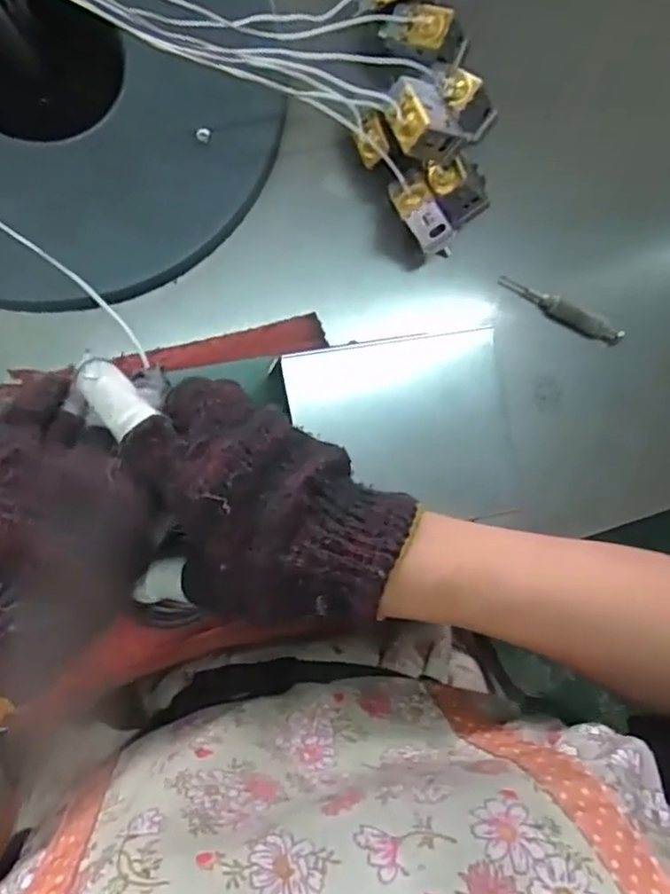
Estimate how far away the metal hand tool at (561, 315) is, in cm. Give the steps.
Opposite edges: (498, 279), (620, 342)
Actual size parallel to the image plane ~ 9.9 cm
Size in pixels = sqrt((620 - 498)**2 + (342 - 279)**2) = 137 px
Focal length ~ 660 px
Distance from the camera = focal length * actual size / size in pixels = 660 * 9.9 / 137 = 47.7 cm
